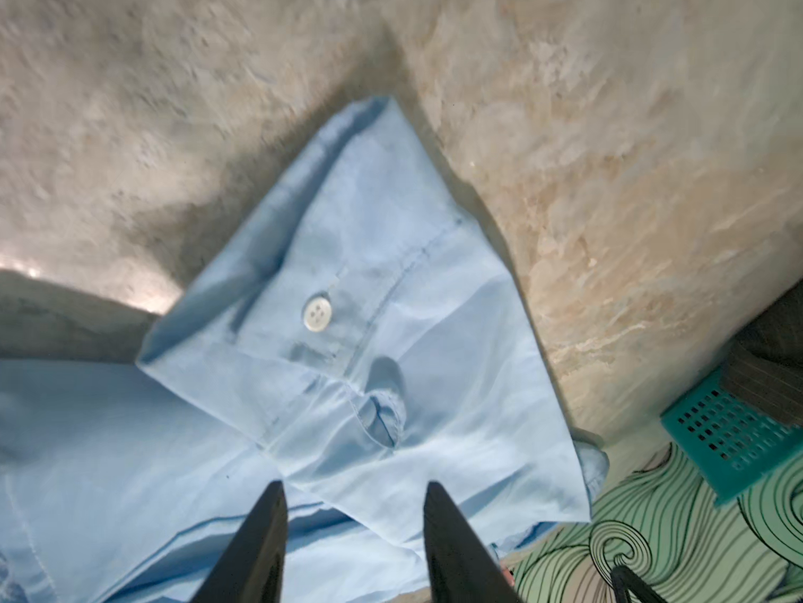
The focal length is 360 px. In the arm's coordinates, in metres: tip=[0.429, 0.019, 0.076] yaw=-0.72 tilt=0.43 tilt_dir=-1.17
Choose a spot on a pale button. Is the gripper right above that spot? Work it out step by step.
Pale button: pixel (317, 309)
Where the gripper would land: (303, 370)
Gap right in the image ≈ 0.008 m
Gap up in the image ≈ 0.019 m
Image right, in the arm's axes = (cos(yaw), sin(yaw)) = (cos(-0.72), sin(-0.72)) = (0.752, -0.659)
Image up, in the arm's axes = (-sin(yaw), cos(yaw)) = (0.659, 0.752)
Move = gap right * image right + gap up * image up = 0.008 * (0.752, -0.659) + 0.019 * (0.659, 0.752) = (0.019, 0.009) m
New position = tip + move = (0.429, 0.019) + (0.019, 0.009) = (0.448, 0.028) m
Distance to move = sqrt(0.019^2 + 0.009^2) = 0.021 m
Lined up (within 0.02 m)? 0.021 >= 0.02, so no
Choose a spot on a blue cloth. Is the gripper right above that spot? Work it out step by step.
Blue cloth: pixel (56, 482)
Where the gripper would land: (303, 370)
Gap right in the image ≈ -0.076 m
Gap up in the image ≈ -0.006 m
Image right, in the arm's axes = (cos(yaw), sin(yaw)) = (cos(-0.72), sin(-0.72)) = (0.752, -0.659)
Image up, in the arm's axes = (-sin(yaw), cos(yaw)) = (0.659, 0.752)
Move = gap right * image right + gap up * image up = -0.076 * (0.752, -0.659) + (-0.006) * (0.659, 0.752) = (-0.061, 0.046) m
New position = tip + move = (0.429, 0.019) + (-0.061, 0.046) = (0.368, 0.065) m
Distance to move = sqrt((-0.061)^2 + 0.046^2) = 0.076 m
Lined up (within 0.02 m)? 0.076 >= 0.02, so no
